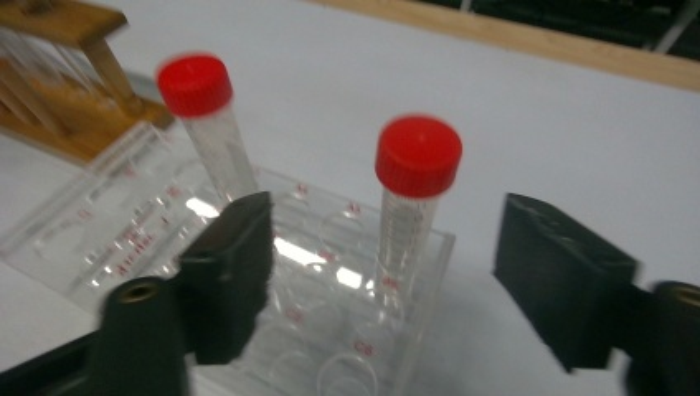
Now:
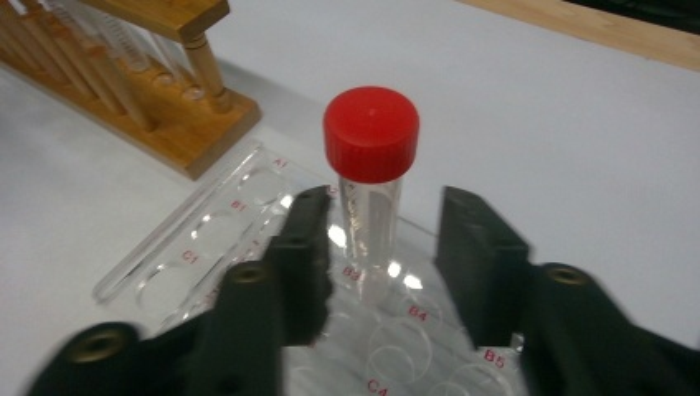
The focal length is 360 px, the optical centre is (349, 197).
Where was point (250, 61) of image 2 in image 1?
hidden
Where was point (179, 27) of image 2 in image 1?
[76, 36]
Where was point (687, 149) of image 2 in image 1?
[535, 116]
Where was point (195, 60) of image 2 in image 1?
[100, 68]
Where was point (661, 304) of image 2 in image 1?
hidden
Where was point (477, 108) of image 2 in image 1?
[368, 97]
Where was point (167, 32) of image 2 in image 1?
[67, 41]
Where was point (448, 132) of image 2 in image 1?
[342, 119]
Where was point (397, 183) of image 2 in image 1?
[219, 120]
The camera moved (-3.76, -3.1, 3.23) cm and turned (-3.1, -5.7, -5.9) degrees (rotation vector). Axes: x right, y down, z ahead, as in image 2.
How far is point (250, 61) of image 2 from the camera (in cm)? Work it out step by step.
In image 1: hidden, so can't triangulate
Depth ≈ 29.4 cm
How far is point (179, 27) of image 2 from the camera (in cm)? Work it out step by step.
In image 1: (76, 36)
Lens distortion: small
Without the rotation = (76, 36) rotated by (3.1, 5.7, 5.9) degrees = (140, -1)
Shift in x = 140 - 179 = -39 px
Pixels from centre = 140 - 349 = -209 px
Depth = (focal length * move right - pixels from centre * move ahead) / shift = (360 * (-3.76) - (-209) * 3.23) / (-39) = (-1353.6 - (-675.07)) / (-39) = -678.53 / (-39) = 17.4 cm
